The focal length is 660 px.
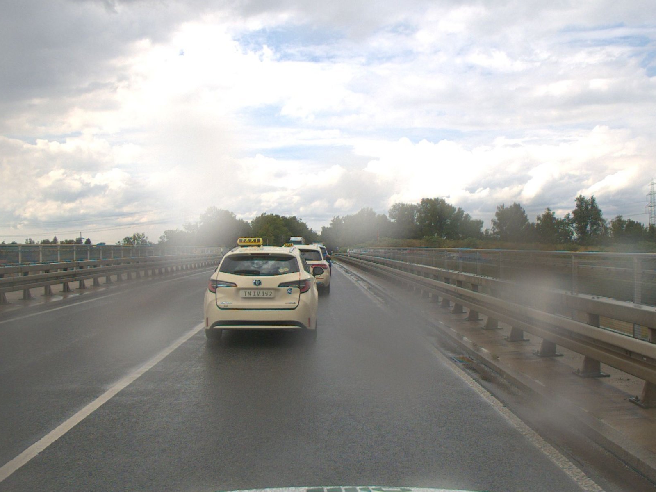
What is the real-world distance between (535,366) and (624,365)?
1.99m

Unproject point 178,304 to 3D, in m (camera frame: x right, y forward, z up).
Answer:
(-3.82, 16.90, -1.44)

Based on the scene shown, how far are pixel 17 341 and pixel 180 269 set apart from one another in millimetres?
25338

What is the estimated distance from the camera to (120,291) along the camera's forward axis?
20.5 m

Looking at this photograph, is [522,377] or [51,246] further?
[51,246]

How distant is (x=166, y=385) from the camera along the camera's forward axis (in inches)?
280

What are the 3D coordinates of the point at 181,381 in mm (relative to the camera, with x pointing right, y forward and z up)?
(-1601, 7217, -1411)

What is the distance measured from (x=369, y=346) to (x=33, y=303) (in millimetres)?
9478

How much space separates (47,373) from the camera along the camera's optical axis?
771cm

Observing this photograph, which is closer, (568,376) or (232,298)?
(568,376)

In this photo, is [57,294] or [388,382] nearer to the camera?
[388,382]

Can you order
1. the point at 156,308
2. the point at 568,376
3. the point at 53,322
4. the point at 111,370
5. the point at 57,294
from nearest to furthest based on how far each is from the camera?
the point at 568,376 < the point at 111,370 < the point at 53,322 < the point at 156,308 < the point at 57,294

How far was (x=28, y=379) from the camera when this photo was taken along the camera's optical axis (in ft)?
23.8

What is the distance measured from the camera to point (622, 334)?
236 inches

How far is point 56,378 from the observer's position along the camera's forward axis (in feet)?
24.5

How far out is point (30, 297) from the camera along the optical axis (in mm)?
16521

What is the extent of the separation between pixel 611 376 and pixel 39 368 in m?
6.63

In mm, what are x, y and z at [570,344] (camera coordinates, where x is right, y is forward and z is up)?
(2605, 7148, -1007)

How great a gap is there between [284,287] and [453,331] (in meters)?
3.25

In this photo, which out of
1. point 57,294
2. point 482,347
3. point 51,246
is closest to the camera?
point 482,347

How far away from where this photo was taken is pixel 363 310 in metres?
15.3

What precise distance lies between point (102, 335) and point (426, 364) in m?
5.60

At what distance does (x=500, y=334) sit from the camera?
1038 centimetres
